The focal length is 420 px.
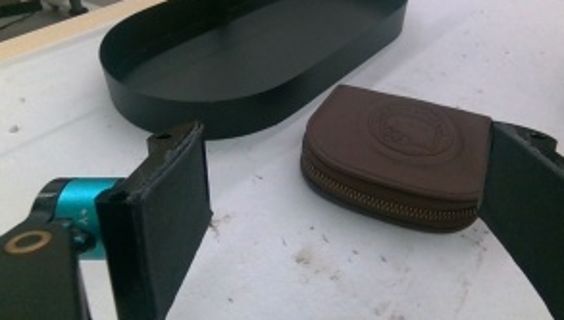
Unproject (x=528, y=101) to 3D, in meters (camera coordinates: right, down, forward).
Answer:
(0.187, -0.044, 0.303)

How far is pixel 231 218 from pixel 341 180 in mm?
61

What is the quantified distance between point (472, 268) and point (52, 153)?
0.25 metres

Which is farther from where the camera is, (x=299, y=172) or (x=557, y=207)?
(x=299, y=172)

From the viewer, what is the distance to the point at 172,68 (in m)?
0.33

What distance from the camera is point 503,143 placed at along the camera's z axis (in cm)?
9.6

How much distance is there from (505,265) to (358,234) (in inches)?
2.89

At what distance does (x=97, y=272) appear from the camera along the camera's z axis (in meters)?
0.20

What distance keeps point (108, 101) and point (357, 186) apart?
0.19 m

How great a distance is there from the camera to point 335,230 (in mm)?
218

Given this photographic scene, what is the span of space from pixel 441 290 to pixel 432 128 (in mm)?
90

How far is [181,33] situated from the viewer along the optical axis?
367 millimetres

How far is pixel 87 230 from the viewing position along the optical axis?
8.0 cm

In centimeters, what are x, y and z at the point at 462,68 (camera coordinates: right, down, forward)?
(15.1, -7.6, 33.7)

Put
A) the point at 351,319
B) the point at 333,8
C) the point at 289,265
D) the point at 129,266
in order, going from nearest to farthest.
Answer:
the point at 129,266 < the point at 351,319 < the point at 289,265 < the point at 333,8

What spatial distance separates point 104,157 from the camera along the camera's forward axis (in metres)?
0.26

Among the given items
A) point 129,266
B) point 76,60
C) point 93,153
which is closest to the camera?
point 129,266

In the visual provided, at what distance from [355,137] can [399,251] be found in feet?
0.21

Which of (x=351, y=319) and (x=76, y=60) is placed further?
(x=76, y=60)

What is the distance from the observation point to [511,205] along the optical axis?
0.306 ft

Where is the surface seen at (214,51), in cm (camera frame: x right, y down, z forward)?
(-5.6, -9.1, 35.1)

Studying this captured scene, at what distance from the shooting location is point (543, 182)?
0.08 m

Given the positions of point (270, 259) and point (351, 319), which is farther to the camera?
point (270, 259)
